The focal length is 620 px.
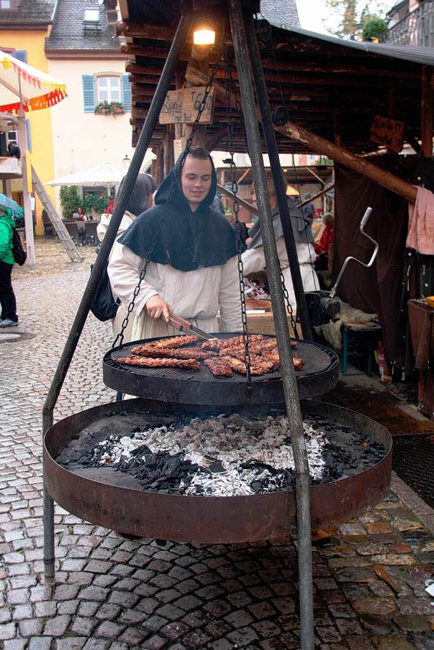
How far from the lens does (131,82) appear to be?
640 centimetres

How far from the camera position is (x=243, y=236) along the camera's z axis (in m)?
9.86

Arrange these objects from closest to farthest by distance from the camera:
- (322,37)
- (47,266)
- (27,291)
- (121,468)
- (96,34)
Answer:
1. (121,468)
2. (322,37)
3. (27,291)
4. (47,266)
5. (96,34)

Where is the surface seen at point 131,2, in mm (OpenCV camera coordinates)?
(-548, -2080, 3975)

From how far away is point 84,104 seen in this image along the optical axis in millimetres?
29844

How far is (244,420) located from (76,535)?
1271mm

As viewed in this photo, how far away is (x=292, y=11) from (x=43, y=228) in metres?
15.3

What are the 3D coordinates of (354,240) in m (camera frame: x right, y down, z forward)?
(1.79, -1.10, 8.05)

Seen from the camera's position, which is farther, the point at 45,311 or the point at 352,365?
the point at 45,311

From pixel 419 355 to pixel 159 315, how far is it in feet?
9.53

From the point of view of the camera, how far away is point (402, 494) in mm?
4320

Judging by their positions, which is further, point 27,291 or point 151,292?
point 27,291

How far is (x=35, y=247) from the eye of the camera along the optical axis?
25.7 metres

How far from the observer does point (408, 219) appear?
19.6 feet

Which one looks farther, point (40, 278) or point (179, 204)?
point (40, 278)

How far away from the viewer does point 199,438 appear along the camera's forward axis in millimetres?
3270

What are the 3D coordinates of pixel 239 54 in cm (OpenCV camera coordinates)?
(10, -120, 274)

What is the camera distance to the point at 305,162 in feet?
87.5

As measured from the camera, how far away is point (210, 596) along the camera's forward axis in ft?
10.2

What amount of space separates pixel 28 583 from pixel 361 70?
4622 millimetres

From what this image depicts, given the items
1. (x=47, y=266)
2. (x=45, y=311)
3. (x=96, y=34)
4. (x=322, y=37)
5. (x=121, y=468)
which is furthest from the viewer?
(x=96, y=34)

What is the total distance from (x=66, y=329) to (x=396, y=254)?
5816mm

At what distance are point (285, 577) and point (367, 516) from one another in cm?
100
